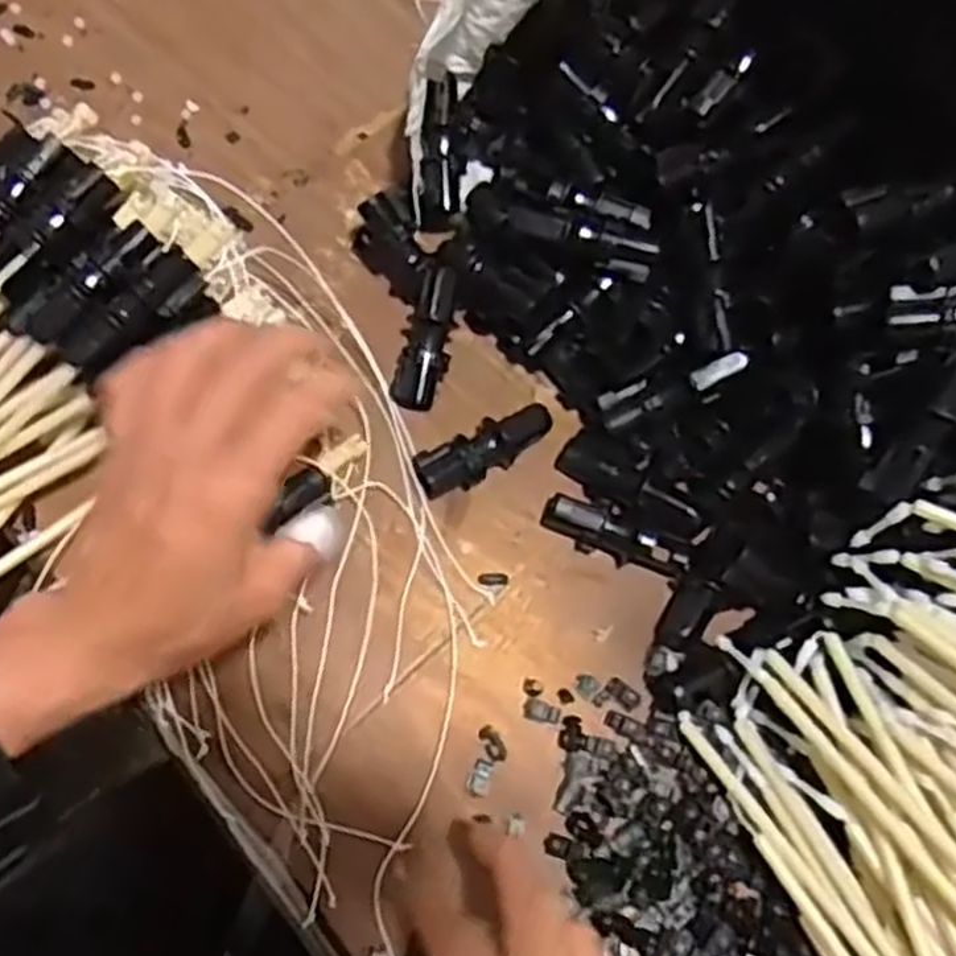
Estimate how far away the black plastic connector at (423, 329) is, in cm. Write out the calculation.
Opposite edges: (450, 266), (409, 409)
Real span ≈ 7.3 cm
Span in the image = √((450 - 409)² + (409 - 266)²) = 149 px
Focal length ≈ 950 px
Depth = focal length · real span / span in the image = 950 · 7.3 / 149 = 46.5 cm
